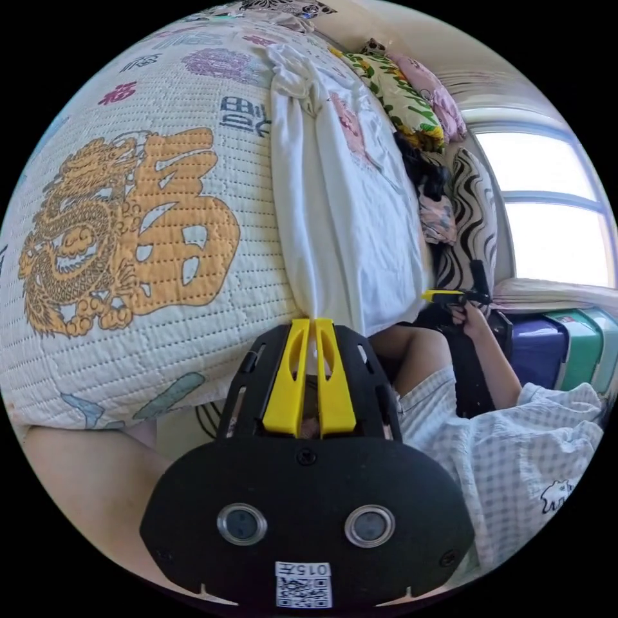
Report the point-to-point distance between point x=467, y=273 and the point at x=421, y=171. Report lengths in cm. roughly 50.2 centimeters
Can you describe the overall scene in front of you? You are looking at a bedroom through a round fisheye view, with a garment spread over a patterned bed and pillows further back. A person in checked clothing sits beside the bed, near a bright window and some coloured bins. Your black gripper with its jaws is at the bottom of the view.
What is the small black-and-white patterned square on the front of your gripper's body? It is a QR code on a label.
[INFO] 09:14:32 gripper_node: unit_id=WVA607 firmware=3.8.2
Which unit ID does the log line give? WVA607
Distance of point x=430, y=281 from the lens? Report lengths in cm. roughly 67.6 centimeters
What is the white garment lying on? The quilted bed cover.
